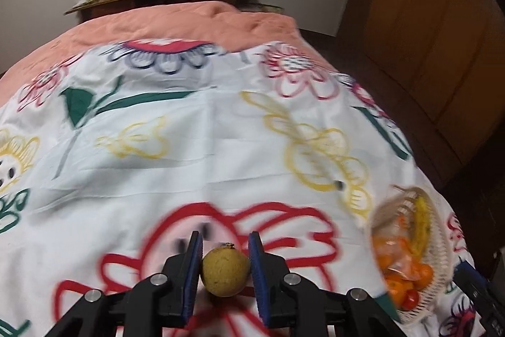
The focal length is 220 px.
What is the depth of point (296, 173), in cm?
17.7
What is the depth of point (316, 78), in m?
0.381
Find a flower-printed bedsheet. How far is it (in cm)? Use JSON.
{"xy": [131, 146], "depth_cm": 17.1}
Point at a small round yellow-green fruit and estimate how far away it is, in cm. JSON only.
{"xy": [225, 272], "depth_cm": 10.8}
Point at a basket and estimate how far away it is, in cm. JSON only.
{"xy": [405, 198], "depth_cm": 23.4}
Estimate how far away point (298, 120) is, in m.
0.351
